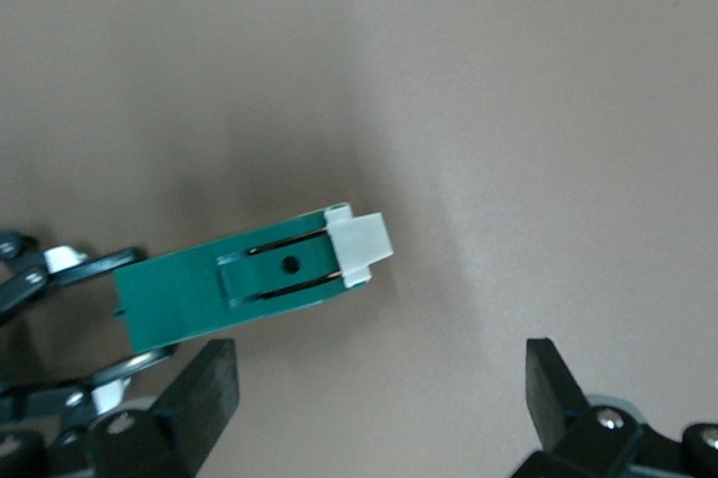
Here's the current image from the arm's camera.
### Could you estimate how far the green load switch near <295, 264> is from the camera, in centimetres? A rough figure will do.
24 centimetres

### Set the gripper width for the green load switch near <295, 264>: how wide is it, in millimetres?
42 millimetres

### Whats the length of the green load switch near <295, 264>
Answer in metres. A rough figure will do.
0.14 metres

